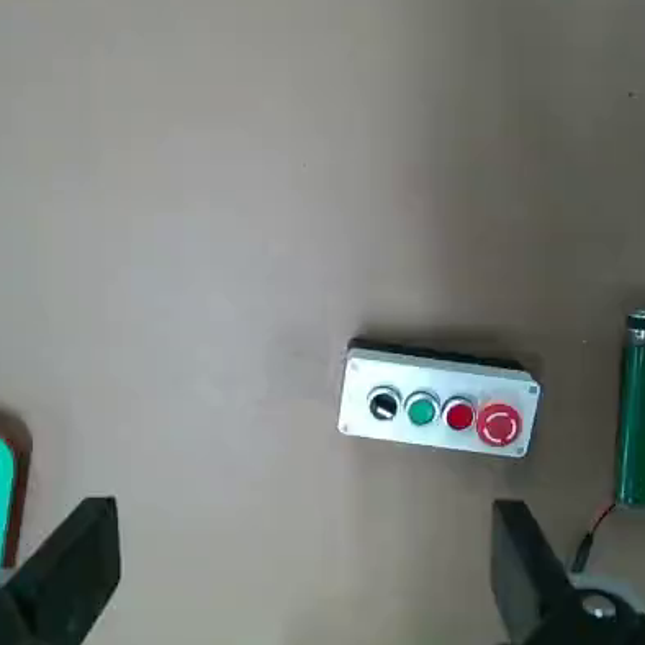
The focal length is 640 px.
Q1. If the gripper moves 85 centimetres in the direction it points, is it still short of the emergency-stop button at x=498, y=426, or not?
A. No
B. Yes
A1. A

Q2. For alignment with the green button at x=423, y=410, what lateral step should the arm take?
A. right by 7 centimetres
B. left by 7 centimetres
A2. A

Q3. which way to nudge the arm for the emergency-stop button at x=498, y=426, left or right
A. right
B. left
A3. A

Q4. i need the depth for the green button at x=423, y=410
A. 55 centimetres
B. 100 centimetres
A4. A

